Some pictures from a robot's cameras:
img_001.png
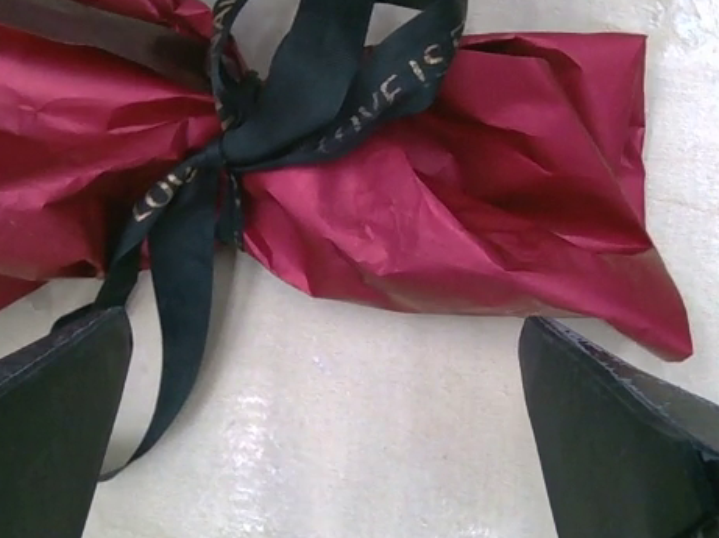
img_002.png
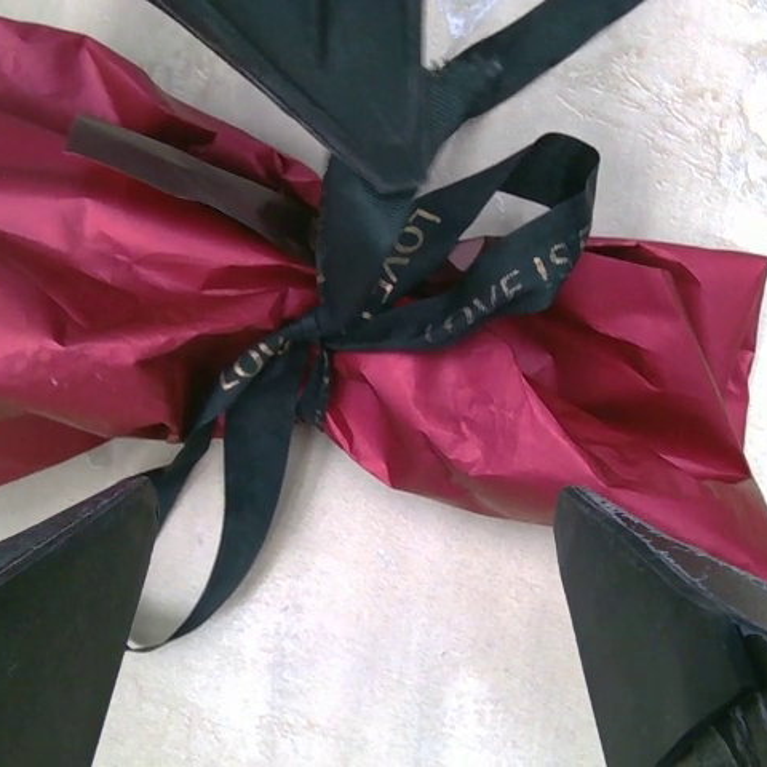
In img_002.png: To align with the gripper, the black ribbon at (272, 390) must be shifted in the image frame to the right.
